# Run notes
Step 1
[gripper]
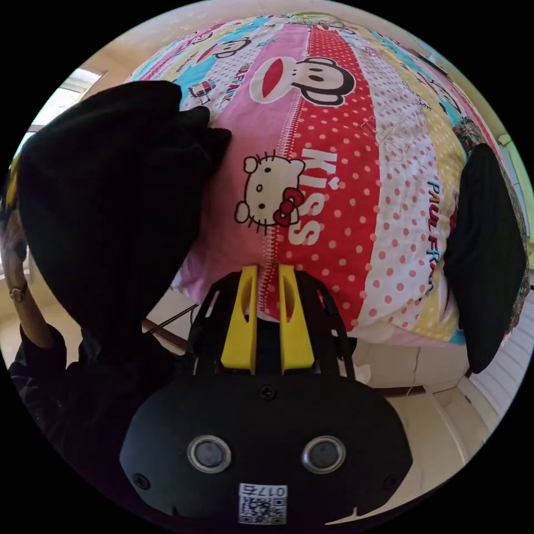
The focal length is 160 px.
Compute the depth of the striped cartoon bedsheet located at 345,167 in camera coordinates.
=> I'd estimate 129 millimeters.
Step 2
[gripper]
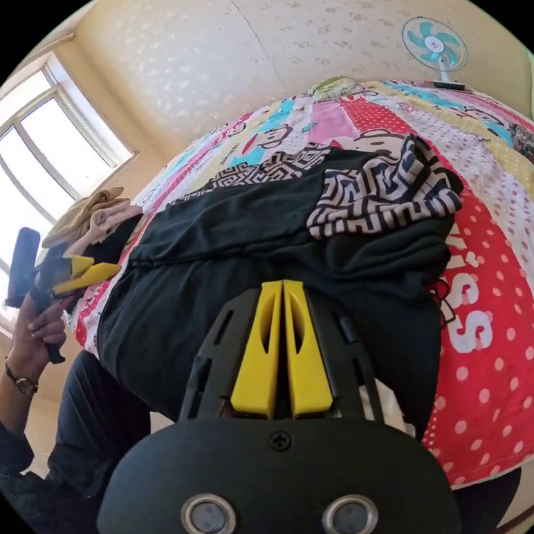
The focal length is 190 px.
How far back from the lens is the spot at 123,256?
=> Maybe 435 millimeters.
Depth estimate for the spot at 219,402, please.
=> Estimated at 54 millimeters.
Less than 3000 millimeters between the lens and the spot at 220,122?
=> yep
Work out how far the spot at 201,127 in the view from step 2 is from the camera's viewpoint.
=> Looks like 1379 millimeters.
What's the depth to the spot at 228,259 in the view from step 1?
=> It's roughly 164 millimeters from the lens.
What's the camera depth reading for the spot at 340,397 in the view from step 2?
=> Maybe 53 millimeters.
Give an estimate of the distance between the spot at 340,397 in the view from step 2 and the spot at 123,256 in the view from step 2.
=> 557 millimeters
